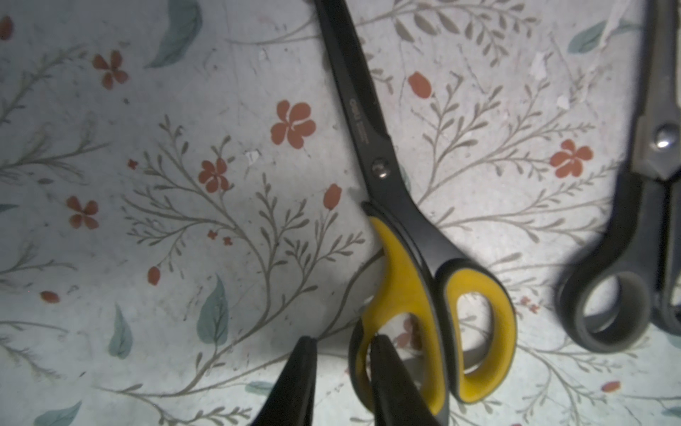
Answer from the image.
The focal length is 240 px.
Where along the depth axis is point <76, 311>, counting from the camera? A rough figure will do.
11 cm
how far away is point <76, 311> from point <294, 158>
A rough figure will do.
12 cm
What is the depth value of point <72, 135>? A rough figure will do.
9 cm
